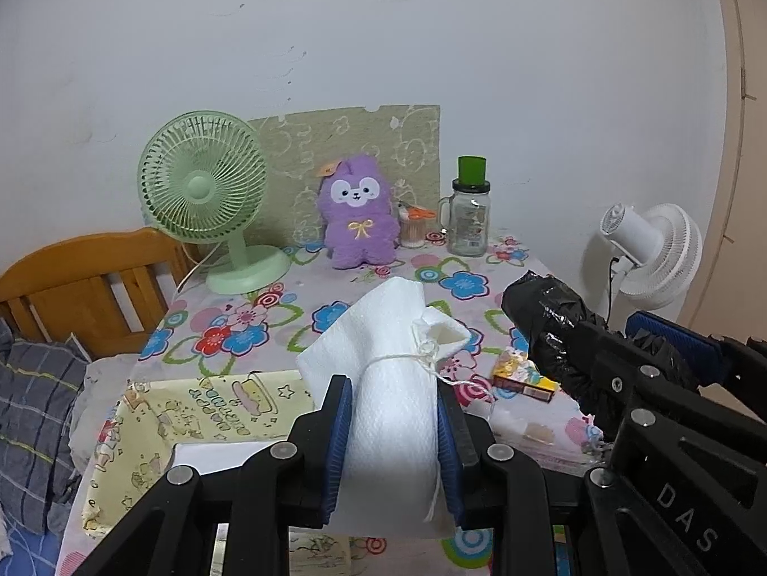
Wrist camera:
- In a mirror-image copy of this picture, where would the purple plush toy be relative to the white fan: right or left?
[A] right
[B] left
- A
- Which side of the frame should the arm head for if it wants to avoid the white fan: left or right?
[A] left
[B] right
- A
